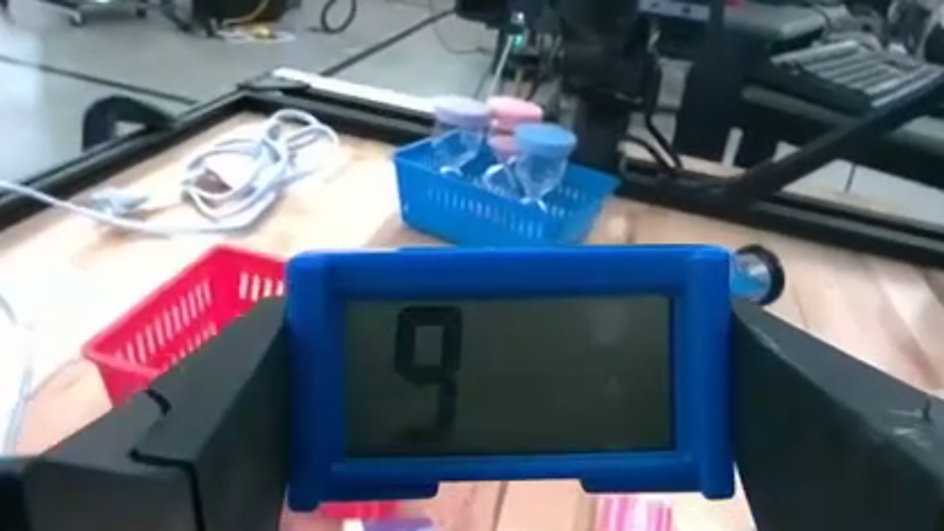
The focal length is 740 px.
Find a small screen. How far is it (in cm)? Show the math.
Location: (507, 374)
Opposite edges: (511, 250), (514, 480)
Apparent size = √((514 − 511)² + (480 − 250)²) = 230 px
Physical size ≈ 2.9 cm
Distance from the camera = focal length × physical size / apparent size = 740 × 2.9 / 230 = 9.3 cm
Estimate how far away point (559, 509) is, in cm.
33.8
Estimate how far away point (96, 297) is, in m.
0.433
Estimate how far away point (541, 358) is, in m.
0.095
